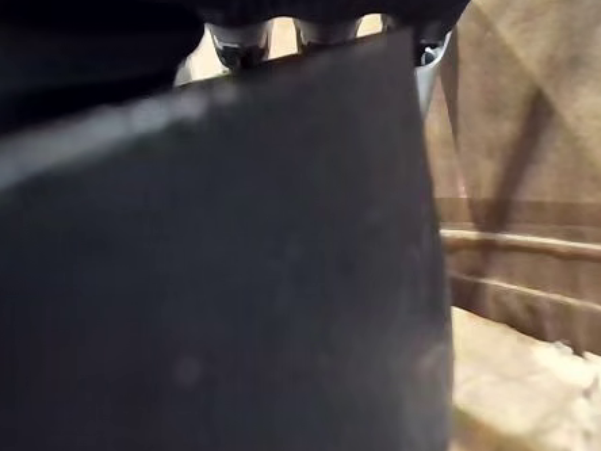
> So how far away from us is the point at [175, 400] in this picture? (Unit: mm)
Around 63 mm.
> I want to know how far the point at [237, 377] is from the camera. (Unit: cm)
Maybe 7.1 cm.
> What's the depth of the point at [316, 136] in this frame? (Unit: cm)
The point at [316, 136] sits about 8.1 cm away.
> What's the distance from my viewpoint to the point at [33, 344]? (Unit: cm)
Somewhere near 5.0 cm.
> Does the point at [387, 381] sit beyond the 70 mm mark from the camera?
Yes.
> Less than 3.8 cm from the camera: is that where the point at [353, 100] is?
No.
